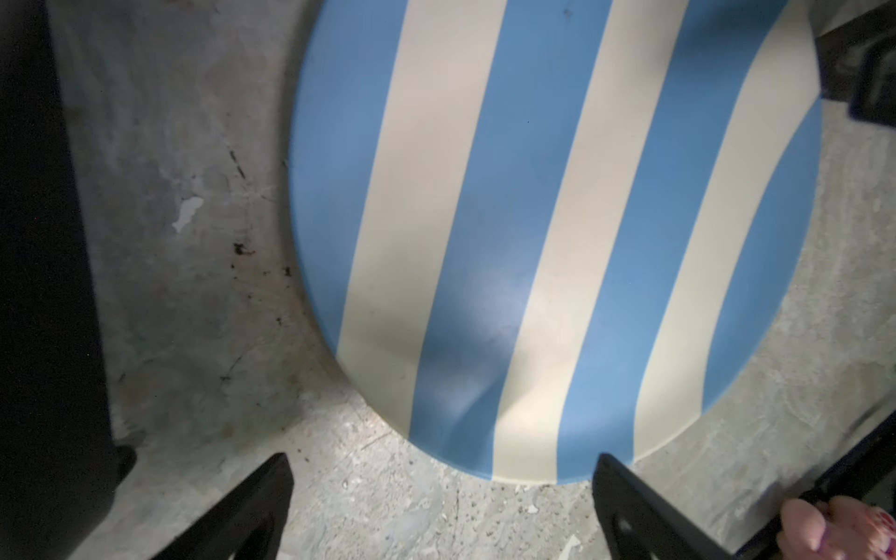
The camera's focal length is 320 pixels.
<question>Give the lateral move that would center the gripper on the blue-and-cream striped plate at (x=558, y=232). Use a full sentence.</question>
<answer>Taken left-right from the claw, the blue-and-cream striped plate at (x=558, y=232) is located 4.4 centimetres to the right.</answer>
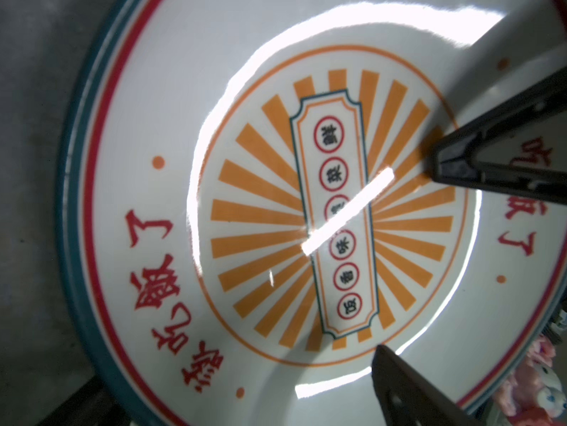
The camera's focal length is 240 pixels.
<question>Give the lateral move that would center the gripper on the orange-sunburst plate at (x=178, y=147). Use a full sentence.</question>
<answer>Taken left-right from the claw, the orange-sunburst plate at (x=178, y=147) is located 2.5 centimetres to the left.</answer>
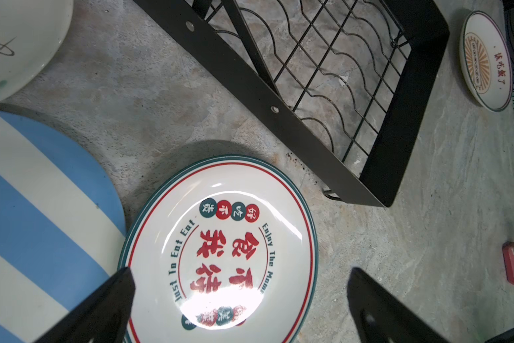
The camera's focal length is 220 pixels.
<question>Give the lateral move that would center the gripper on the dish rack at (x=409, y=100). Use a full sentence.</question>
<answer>Taken left-right from the claw, the dish rack at (x=409, y=100) is located 22.9 centimetres to the right.</answer>
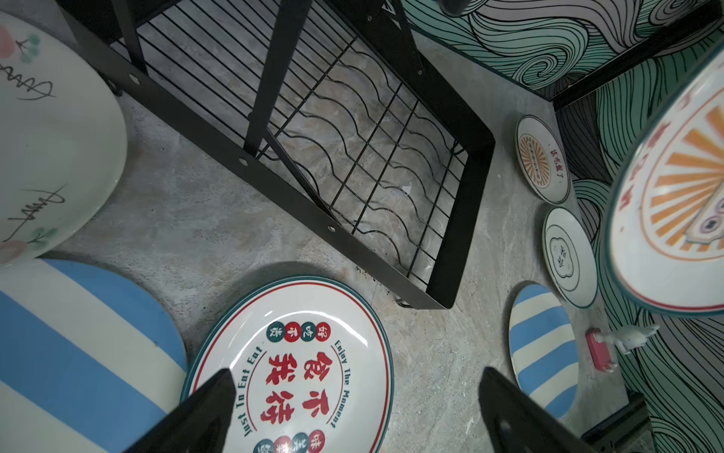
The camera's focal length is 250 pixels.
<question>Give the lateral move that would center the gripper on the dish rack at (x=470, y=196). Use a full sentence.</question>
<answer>Taken left-right from the claw, the dish rack at (x=470, y=196) is located 16.7 centimetres to the right.</answer>
